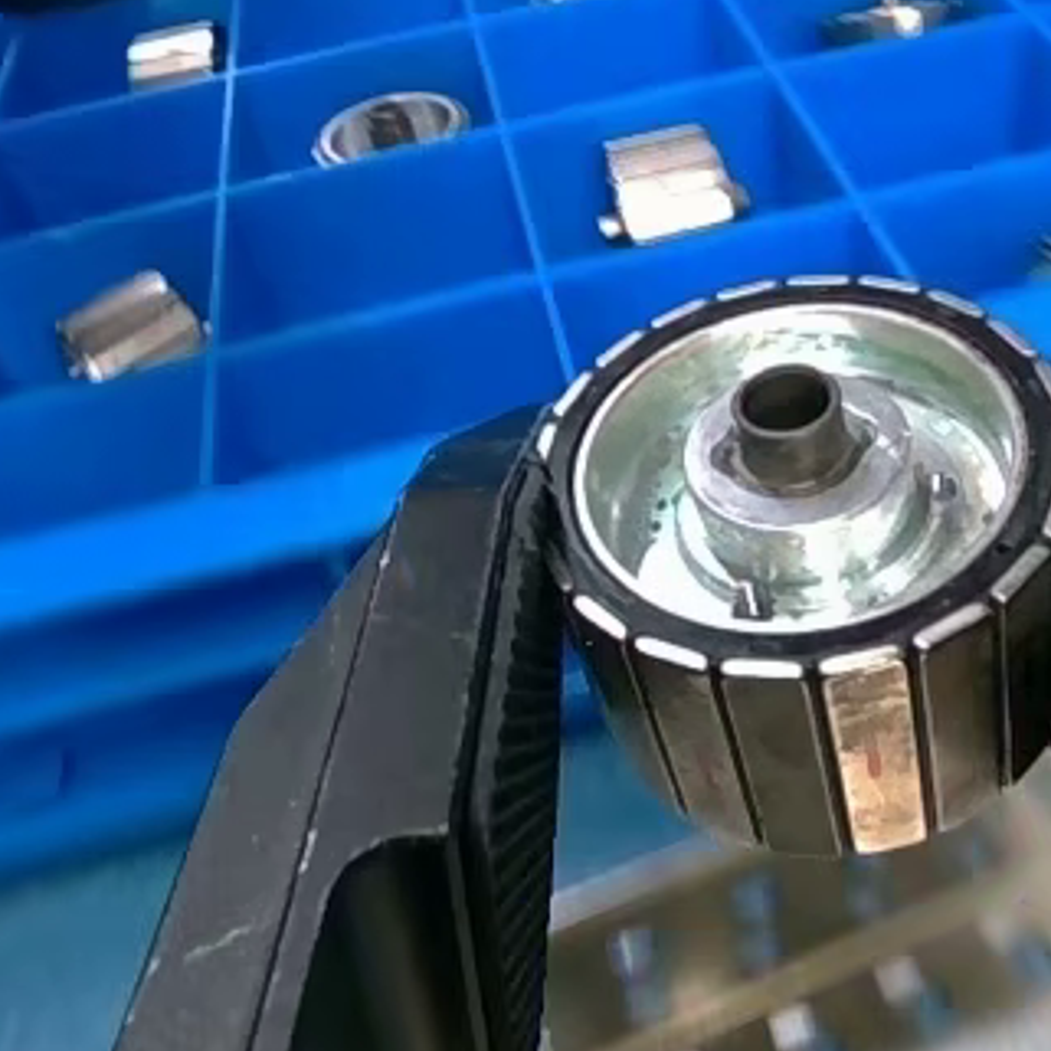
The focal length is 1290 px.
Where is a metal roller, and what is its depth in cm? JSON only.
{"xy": [810, 545], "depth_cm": 7.8}
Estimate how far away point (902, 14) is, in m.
0.279
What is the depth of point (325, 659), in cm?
6.8
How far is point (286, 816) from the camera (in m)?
0.060
